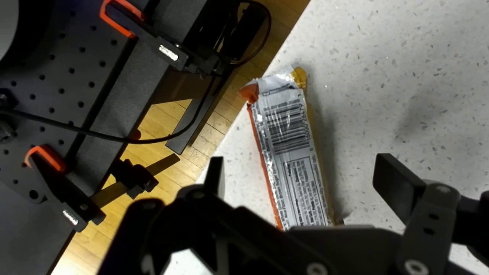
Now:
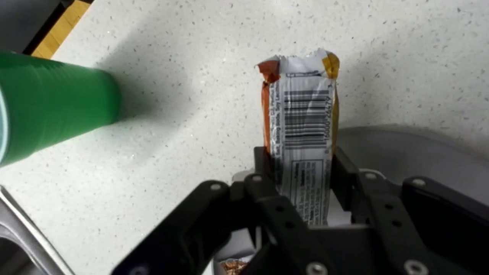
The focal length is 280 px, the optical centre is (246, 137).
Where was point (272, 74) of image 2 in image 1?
moved
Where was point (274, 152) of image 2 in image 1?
moved
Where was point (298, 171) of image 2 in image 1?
moved
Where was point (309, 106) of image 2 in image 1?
moved
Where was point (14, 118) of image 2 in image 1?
out of view
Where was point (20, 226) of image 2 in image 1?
out of view
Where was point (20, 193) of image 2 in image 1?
out of view
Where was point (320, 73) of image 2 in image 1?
moved
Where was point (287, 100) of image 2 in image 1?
moved
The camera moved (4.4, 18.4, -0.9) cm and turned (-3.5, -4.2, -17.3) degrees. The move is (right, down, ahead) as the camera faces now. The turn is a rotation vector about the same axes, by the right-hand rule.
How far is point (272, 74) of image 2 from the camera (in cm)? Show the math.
Match in image 1: it moved, so can't triangulate
Depth by eye ≈ 15.1 cm
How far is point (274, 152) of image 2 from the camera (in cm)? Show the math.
Match in image 1: it moved, so can't triangulate
Depth by eye ≈ 15.6 cm
